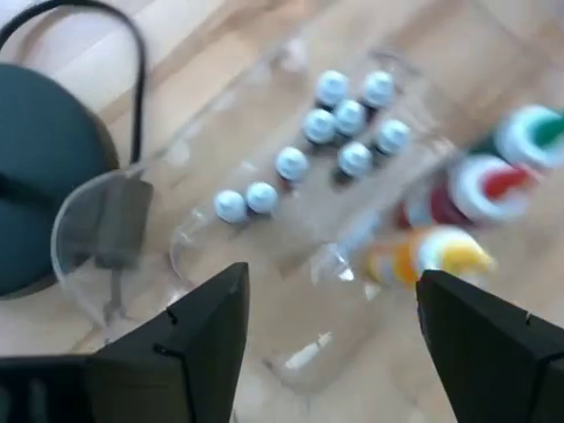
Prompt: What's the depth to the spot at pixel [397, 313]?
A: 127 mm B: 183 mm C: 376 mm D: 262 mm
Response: D

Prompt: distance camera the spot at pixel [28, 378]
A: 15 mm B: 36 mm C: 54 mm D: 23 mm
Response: B

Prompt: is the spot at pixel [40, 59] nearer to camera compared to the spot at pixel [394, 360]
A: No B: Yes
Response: A

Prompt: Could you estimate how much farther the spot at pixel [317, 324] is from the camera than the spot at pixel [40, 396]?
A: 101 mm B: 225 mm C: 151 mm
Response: B

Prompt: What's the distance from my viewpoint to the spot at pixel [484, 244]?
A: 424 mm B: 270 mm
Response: B

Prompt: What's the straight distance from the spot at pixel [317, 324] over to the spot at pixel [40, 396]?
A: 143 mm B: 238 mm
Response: B

